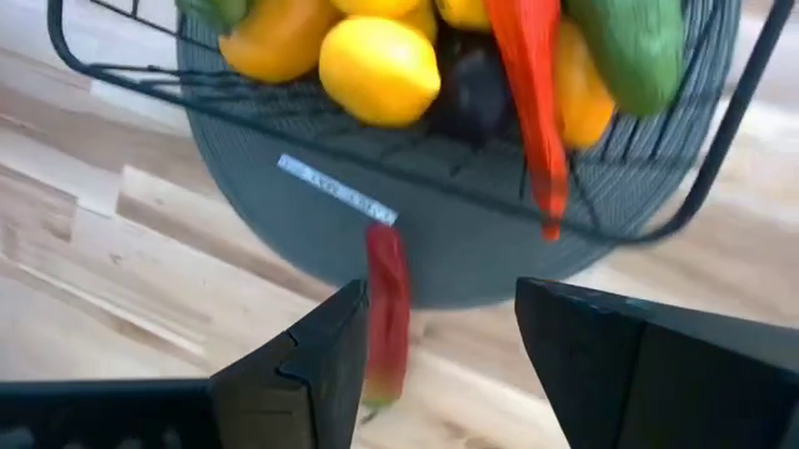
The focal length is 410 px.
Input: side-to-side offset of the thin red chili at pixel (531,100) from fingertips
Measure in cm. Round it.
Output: Right 5 cm.
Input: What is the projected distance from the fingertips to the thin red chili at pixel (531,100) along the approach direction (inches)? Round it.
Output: 4 in.
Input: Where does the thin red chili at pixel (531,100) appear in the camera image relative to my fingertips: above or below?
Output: Above.
